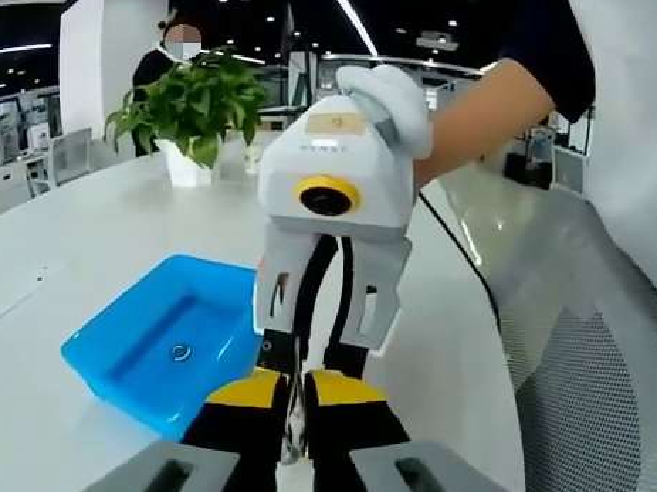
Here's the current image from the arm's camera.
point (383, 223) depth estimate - 14.6 cm
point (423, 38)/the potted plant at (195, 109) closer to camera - The potted plant at (195, 109)
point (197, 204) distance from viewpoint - 57.2 cm
